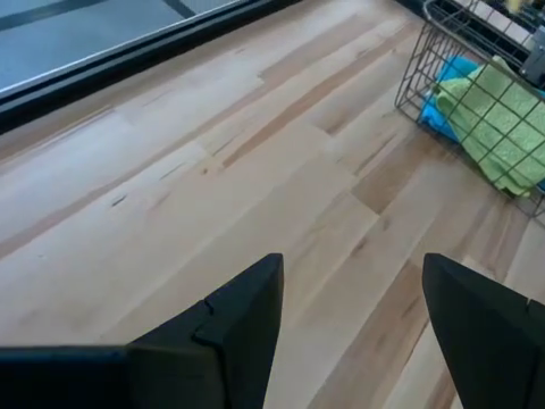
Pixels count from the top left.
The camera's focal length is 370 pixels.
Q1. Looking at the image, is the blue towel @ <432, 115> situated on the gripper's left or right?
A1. right

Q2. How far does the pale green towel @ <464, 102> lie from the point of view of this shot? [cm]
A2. 40.5

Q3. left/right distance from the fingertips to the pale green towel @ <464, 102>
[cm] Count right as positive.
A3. 14.3

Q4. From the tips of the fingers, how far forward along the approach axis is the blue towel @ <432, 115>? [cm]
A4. 34.5

